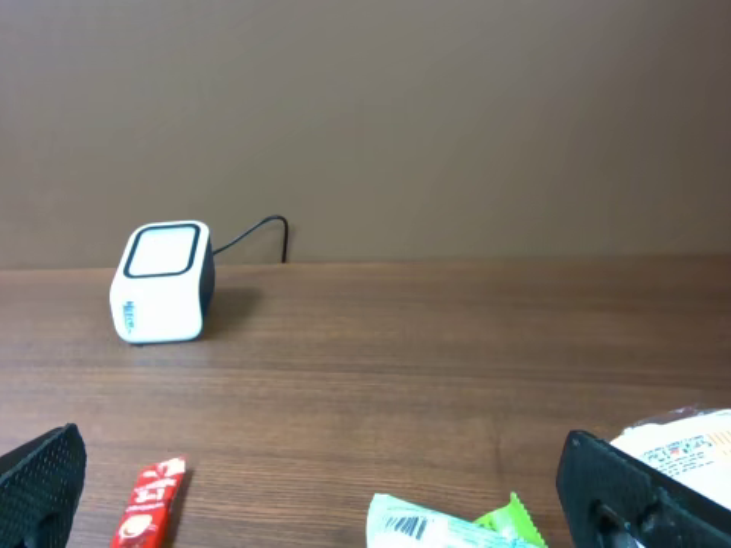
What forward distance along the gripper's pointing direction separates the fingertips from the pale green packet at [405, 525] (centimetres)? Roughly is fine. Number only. 9
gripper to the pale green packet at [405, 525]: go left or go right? right
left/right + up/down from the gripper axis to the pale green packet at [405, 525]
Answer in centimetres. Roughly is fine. right 4, down 13
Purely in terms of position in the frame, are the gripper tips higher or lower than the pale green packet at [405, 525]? higher
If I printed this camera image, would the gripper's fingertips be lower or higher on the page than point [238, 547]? higher
